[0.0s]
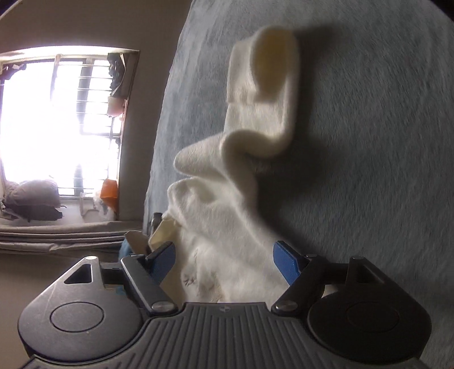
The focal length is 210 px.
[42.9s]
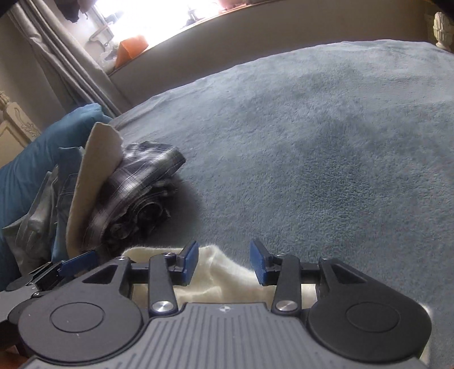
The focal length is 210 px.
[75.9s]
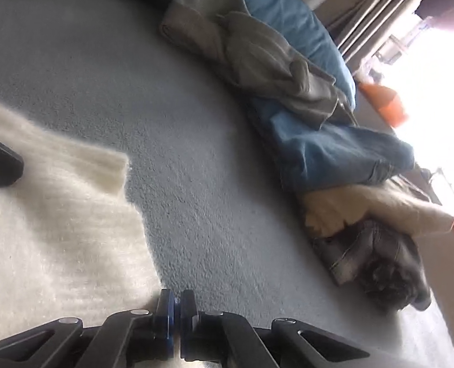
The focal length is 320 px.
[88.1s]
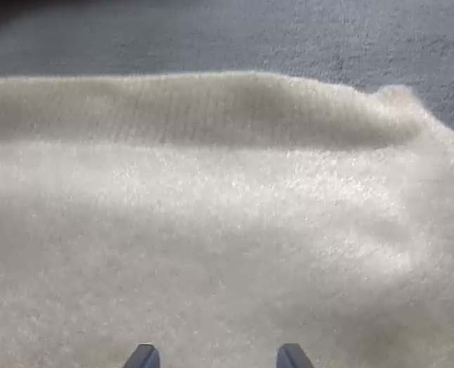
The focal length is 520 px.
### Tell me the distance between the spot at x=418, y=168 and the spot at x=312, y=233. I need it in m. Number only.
0.066

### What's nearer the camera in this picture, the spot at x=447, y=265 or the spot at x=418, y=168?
spot at x=447, y=265

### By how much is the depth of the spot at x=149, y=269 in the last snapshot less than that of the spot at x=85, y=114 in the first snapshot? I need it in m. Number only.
1.516

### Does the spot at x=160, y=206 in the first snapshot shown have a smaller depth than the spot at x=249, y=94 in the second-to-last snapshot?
Nope.

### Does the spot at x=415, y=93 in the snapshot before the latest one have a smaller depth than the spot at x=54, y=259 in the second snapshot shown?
Nope.

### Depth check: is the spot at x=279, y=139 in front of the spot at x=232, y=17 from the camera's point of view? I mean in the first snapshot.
Yep.

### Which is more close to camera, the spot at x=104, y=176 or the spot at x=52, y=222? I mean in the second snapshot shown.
spot at x=104, y=176

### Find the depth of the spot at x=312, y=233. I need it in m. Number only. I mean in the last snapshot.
0.216

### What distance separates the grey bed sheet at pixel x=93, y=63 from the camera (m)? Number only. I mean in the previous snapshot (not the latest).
0.260

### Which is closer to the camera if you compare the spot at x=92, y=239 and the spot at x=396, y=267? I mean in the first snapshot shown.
spot at x=396, y=267

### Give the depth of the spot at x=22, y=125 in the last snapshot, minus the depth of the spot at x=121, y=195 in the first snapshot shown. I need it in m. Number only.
-1.322

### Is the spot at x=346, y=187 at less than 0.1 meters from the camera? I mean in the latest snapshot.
Nope.

